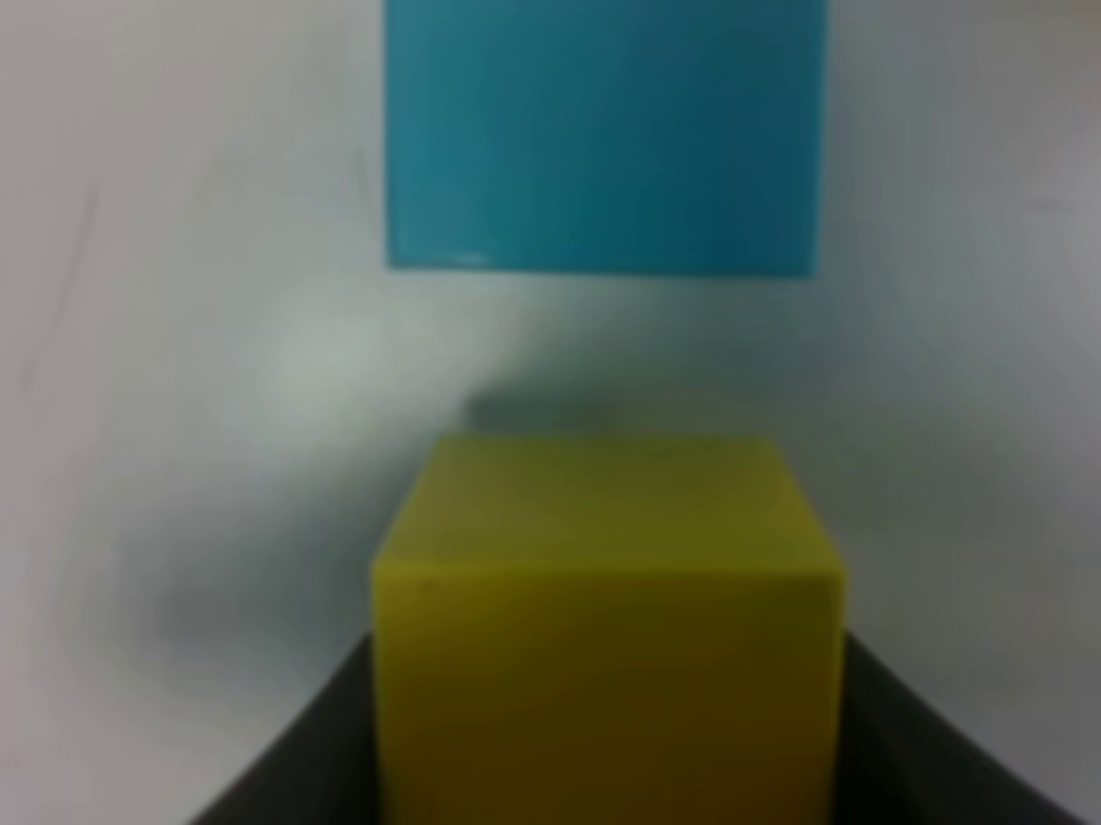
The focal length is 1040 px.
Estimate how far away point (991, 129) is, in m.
0.135
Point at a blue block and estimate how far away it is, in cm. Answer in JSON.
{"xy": [590, 136], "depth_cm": 9.2}
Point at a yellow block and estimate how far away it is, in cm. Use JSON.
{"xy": [609, 611], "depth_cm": 9.5}
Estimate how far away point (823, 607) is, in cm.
9.5
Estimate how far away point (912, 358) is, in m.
0.139
